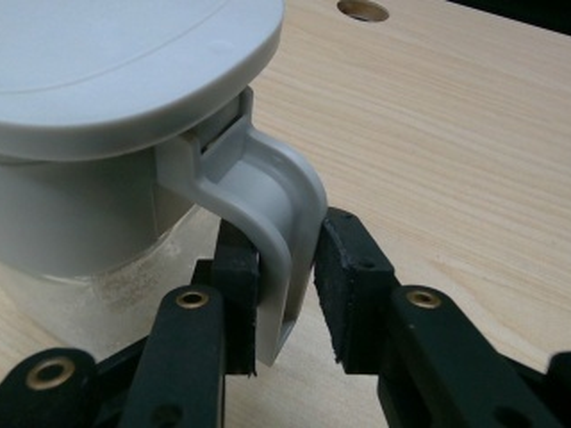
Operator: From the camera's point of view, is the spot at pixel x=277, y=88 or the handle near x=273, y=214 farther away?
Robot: The spot at pixel x=277, y=88.
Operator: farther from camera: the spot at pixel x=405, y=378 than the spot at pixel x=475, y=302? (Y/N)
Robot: N.
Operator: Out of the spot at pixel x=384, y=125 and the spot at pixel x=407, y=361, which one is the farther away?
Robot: The spot at pixel x=384, y=125.
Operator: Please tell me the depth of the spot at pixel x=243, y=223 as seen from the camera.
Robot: 8.0 centimetres.
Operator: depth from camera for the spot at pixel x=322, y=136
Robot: 24.0 centimetres.
